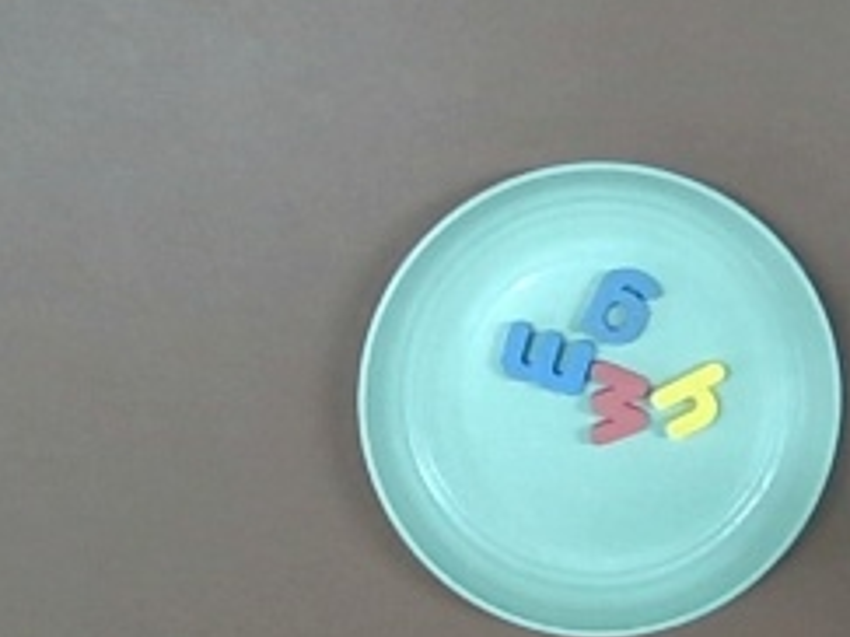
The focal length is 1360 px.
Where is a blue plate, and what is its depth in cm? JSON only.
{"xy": [585, 530], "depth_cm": 59.0}
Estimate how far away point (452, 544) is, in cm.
58.2
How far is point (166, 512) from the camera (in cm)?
59.1
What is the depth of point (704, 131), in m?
0.574
